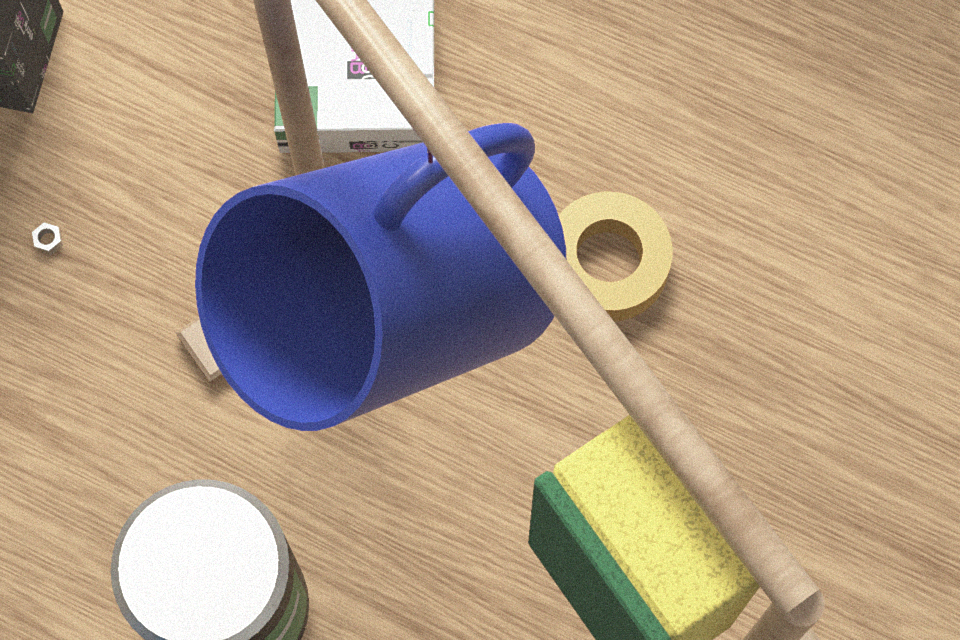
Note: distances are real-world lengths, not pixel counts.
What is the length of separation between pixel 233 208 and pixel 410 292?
6.9cm

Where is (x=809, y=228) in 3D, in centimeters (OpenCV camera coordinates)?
(16.2, -4.5, 100.9)

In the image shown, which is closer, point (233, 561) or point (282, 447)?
point (233, 561)

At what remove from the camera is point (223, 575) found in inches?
33.38

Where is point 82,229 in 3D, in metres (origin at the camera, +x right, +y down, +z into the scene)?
(-0.195, -0.044, 1.010)

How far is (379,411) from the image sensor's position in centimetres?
98.2

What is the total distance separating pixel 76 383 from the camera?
3.238ft

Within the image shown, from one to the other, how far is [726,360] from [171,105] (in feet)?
0.997

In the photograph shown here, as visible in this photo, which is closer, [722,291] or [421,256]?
[421,256]

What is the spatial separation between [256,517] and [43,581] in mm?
156

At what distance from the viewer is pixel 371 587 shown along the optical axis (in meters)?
0.957

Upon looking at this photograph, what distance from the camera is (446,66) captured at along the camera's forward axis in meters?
1.036

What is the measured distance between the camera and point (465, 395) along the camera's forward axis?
0.984 meters

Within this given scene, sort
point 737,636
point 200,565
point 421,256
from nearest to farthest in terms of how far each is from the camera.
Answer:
point 421,256, point 200,565, point 737,636

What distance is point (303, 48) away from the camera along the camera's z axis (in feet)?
3.301

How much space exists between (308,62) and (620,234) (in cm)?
17.4

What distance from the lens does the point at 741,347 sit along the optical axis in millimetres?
991
